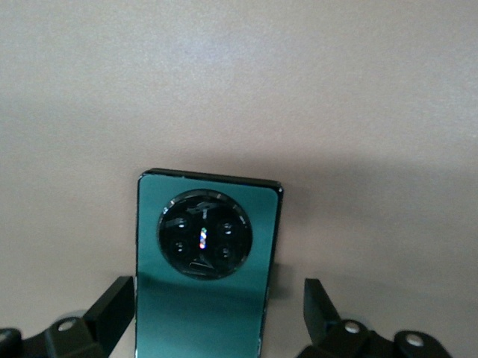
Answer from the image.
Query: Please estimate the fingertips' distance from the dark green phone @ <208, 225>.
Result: My estimate: 4.6 centimeters.
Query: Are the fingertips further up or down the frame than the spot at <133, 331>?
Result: In the frame, the fingertips appear further up.
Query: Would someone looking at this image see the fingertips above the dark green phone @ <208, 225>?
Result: No.
